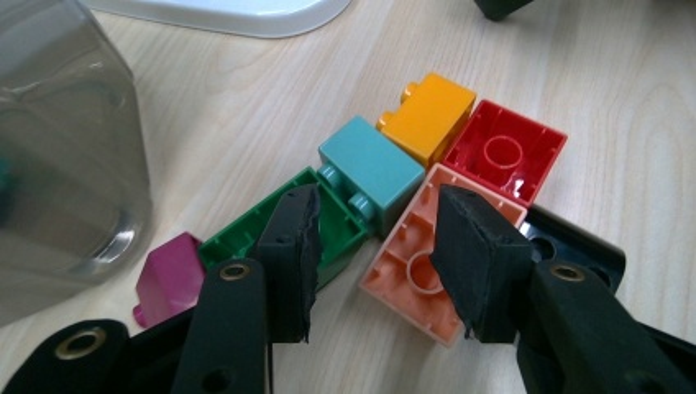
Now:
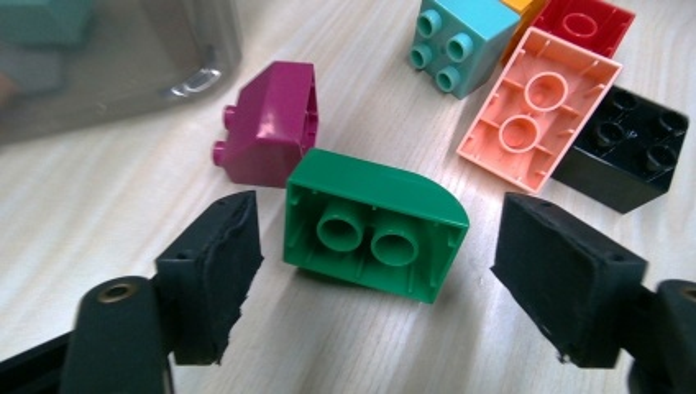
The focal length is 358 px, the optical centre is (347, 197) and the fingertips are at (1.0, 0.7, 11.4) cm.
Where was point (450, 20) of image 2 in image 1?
[346, 180]
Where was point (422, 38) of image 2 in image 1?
[326, 190]
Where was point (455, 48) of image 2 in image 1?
[354, 209]
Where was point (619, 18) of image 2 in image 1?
[549, 141]
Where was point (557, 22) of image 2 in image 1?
[477, 149]
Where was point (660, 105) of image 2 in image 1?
[593, 239]
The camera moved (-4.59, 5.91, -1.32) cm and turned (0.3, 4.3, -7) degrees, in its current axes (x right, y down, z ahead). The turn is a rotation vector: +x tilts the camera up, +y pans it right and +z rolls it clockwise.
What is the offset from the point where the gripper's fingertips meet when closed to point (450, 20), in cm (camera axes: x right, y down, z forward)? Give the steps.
Match in image 1: (346, 180)
Lens distortion: small
With the camera's turn undone = (346, 180) rotated by (-0.3, -4.3, 7) degrees = (321, 180)
Parallax in y = 180 - 20 = 160 px
Pixels from centre = 180 - 197 = -17 px
Depth = (focal length * move down - pixels from centre * move ahead) / parallax = (358 * 5.91 - (-17) * (-1.32)) / 160 = (2115.78 - 22.44) / 160 = 2093.34 / 160 = 13.1 cm
Right of the camera = (x - centre x) * depth / focal length = (450 - 347) * 13.1 / 358 = 3.8 cm
Down from the camera = (y - centre y) * depth / focal length = (20 - 197) * 13.1 / 358 = -6.5 cm
Offset = (right, down, depth) - fingertips = (3.8, -6.5, 13.1) - (1.0, 0.7, 11.4) = (2.8, -7.2, 1.7) cm
Would closing now pinch that exact spot? no
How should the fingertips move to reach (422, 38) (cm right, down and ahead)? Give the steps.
Match in image 1: (326, 190)
Lens distortion: small
With the camera's turn undone = (326, 190) rotated by (-0.3, -4.3, 7) degrees = (300, 188)
Parallax in y = 188 - 38 = 150 px
Pixels from centre = 188 - 197 = -9 px
Depth = (focal length * move down - pixels from centre * move ahead) / parallax = (358 * 5.91 - (-9) * (-1.32)) / 150 = (2115.78 - 11.88) / 150 = 2103.9 / 150 = 14.0 cm
Right of the camera = (x - centre x) * depth / focal length = (422 - 347) * 14.0 / 358 = 2.9 cm
Down from the camera = (y - centre y) * depth / focal length = (38 - 197) * 14.0 / 358 = -6.2 cm
Offset = (right, down, depth) - fingertips = (2.9, -6.2, 14.0) - (1.0, 0.7, 11.4) = (1.9, -6.9, 2.6) cm
Would closing now pinch that exact spot? no
